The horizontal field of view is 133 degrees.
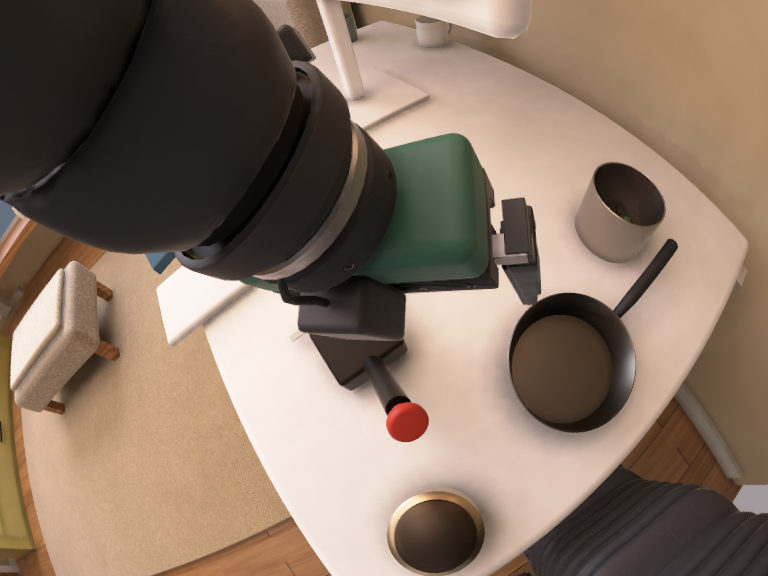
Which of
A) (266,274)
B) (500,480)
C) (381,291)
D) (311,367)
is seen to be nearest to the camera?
(266,274)

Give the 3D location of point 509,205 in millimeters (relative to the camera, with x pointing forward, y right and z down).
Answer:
(123, 50, -33)

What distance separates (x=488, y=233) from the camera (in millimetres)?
117

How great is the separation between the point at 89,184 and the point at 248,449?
1.356 metres

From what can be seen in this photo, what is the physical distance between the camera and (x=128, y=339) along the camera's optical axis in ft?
4.864

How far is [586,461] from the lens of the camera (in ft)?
1.088

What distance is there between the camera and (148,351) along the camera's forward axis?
141.9 cm

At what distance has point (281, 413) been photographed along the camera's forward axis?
43.6 cm

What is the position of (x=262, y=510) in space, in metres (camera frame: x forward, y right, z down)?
(1.007, -0.467, 0.855)

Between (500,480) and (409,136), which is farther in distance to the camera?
(409,136)

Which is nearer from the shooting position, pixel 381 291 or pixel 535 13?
pixel 381 291

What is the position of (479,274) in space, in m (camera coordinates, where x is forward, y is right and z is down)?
(0.110, 0.033, -0.005)

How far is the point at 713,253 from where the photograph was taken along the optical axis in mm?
402

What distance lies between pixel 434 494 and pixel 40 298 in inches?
90.93

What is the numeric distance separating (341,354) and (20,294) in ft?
14.712

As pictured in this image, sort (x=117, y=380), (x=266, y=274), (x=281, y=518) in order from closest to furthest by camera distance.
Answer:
1. (x=266, y=274)
2. (x=281, y=518)
3. (x=117, y=380)

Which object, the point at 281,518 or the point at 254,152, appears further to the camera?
the point at 281,518

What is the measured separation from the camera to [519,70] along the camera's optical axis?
0.714 meters

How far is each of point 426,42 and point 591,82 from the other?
50.6cm

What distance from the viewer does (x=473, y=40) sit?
0.862m

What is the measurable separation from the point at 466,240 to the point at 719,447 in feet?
5.192

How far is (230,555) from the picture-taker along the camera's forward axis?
940mm

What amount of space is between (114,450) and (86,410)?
1.362 feet
